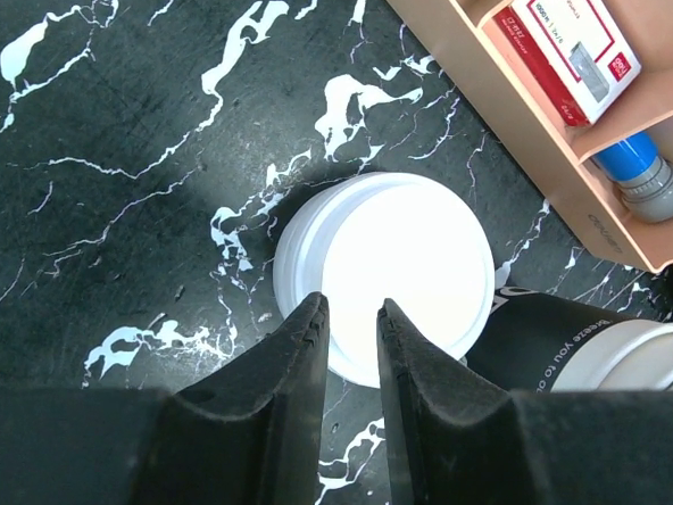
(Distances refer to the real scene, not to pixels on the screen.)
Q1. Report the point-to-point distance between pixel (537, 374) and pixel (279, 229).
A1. 12.8 cm.

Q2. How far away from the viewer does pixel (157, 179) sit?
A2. 21.3 cm.

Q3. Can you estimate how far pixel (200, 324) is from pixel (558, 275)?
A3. 20.2 cm.

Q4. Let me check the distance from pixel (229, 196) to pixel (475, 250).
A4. 11.1 cm.

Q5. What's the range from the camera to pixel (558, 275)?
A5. 28.4 cm.

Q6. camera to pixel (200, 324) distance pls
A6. 23.0 cm.

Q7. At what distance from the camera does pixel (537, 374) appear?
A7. 18.7 cm.

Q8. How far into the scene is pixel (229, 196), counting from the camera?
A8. 22.3 cm.

